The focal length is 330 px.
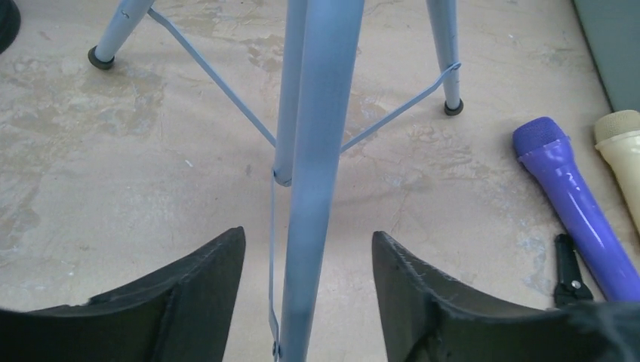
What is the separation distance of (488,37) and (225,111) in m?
0.35

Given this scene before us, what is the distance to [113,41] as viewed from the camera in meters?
0.26

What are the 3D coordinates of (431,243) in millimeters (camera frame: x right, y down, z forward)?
(103, 59, 311)

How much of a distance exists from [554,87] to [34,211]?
0.57m

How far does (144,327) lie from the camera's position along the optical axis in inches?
2.54

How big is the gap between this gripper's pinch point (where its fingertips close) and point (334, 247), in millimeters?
151

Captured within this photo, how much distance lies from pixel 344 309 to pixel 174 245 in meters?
0.15

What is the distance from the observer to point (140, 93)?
1.021ft

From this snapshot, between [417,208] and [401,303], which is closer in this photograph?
[401,303]

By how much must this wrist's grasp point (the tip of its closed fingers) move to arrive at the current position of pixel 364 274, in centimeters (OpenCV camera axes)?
(4.3, 5.8, 14.2)

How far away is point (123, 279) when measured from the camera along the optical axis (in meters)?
0.26

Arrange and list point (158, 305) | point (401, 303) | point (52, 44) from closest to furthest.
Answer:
point (158, 305), point (401, 303), point (52, 44)

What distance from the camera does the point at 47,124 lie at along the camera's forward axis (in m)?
0.28

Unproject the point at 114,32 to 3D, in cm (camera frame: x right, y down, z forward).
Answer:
(-16.1, -11.5, 24.7)

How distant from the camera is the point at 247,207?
0.29 metres

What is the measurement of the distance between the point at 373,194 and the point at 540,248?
18.3 cm

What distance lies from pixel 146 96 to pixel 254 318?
0.755ft

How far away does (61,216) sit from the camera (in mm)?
263

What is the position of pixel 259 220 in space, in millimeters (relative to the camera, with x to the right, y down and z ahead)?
(-58, 34, 290)

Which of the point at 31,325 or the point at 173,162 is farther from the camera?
the point at 173,162

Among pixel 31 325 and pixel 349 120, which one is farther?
pixel 349 120

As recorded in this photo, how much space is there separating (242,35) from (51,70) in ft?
0.60

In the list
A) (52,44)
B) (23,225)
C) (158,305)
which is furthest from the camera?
(52,44)

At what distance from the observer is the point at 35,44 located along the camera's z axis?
0.31 metres

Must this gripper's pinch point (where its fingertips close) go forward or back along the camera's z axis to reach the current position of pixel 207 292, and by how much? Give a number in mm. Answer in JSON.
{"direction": "back", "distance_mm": 49}

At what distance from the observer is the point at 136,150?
29.2 cm

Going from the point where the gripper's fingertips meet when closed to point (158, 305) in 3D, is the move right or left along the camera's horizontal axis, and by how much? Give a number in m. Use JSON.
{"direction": "left", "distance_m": 0.029}
